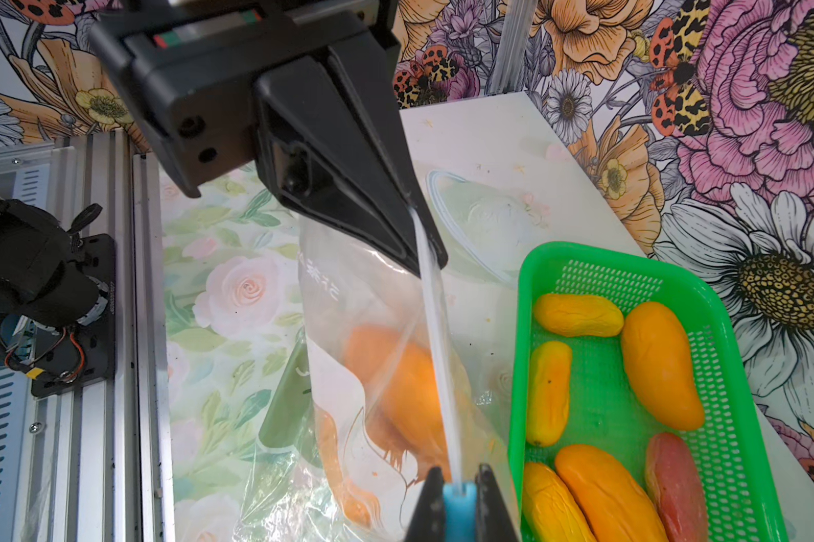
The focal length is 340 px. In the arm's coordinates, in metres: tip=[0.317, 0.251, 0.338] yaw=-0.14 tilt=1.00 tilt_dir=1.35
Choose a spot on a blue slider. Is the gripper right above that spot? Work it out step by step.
Blue slider: at (460, 510)
Where the gripper would land: (420, 497)
Gap right in the picture ≈ -0.002 m
Gap up in the picture ≈ -0.006 m
Picture right, in the arm's axes = (cos(yaw), sin(yaw)) = (cos(-0.14), sin(-0.14)) = (0.990, -0.140)
Picture up, in the arm's axes = (-sin(yaw), cos(yaw)) = (0.140, 0.990)
Move = gap right × picture right + gap up × picture up = -0.002 × (0.990, -0.140) + (-0.006) × (0.140, 0.990) = (-0.003, -0.006) m
New position = tip + move = (0.317, 0.251) + (-0.003, -0.006) = (0.314, 0.245) m
Distance to move = √((-0.003)² + (-0.006)²) = 0.007 m
Lined up (within 0.02 m)? 0.007 < 0.02, so yes
